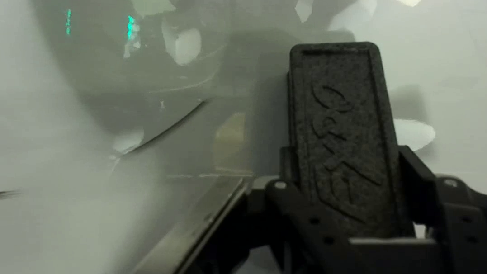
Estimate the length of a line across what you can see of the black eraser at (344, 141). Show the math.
Physical span: about 4.5 cm
Edges: (295, 151), (394, 133)
Span in pixels = sqrt((394 - 295)^2 + (151 - 133)^2) = 101 px
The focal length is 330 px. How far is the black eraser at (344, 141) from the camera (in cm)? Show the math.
Depth = focal length * physical span / span in pixels = 330 * 4.5 / 101 = 14.7 cm
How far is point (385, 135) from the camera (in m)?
0.148
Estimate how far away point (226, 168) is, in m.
0.174
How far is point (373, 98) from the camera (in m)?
0.157
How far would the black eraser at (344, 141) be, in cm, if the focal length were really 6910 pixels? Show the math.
Depth = focal length * physical span / span in pixels = 6910 * 4.5 / 101 = 307.9 cm
